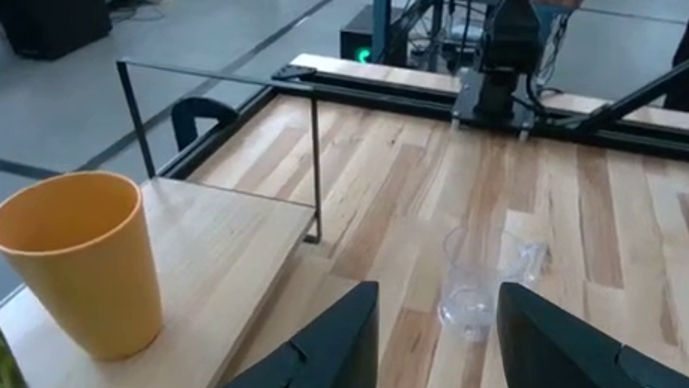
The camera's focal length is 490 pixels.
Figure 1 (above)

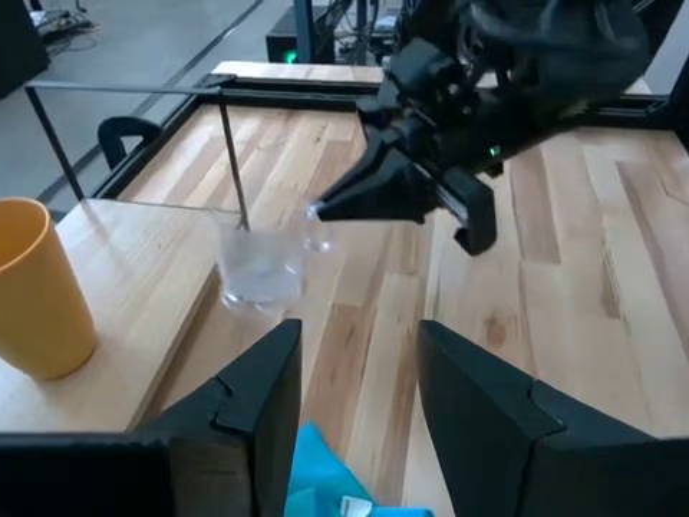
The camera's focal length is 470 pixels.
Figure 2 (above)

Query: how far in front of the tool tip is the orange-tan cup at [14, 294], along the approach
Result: About 16.4 centimetres
